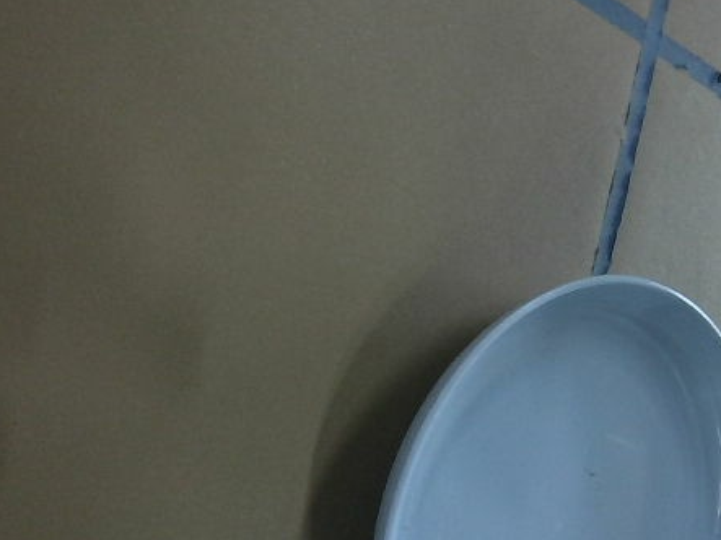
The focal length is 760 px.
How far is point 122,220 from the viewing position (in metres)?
0.206

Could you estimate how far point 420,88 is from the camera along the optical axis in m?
0.254

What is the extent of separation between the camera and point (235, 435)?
224mm

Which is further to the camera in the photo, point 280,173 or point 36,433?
point 280,173

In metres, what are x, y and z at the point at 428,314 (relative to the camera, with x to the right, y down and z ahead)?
(0.023, 0.015, 0.259)

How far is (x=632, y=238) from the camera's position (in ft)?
1.020

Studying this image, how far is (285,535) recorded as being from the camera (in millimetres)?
233

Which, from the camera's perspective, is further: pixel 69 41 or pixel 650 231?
pixel 650 231

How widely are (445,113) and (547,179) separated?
0.053m

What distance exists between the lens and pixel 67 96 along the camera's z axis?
198 mm

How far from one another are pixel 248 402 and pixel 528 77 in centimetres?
15.5

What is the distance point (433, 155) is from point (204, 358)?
0.103 m

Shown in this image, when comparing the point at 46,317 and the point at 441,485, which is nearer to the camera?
the point at 46,317

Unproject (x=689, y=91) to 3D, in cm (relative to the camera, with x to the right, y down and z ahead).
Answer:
(14.2, -7.7, 32.7)

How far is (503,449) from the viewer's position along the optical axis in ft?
0.895

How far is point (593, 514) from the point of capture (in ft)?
0.982

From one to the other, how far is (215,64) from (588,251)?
16.2cm

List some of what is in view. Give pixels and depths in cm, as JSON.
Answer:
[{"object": "plate", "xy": [580, 509], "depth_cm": 29.5}]
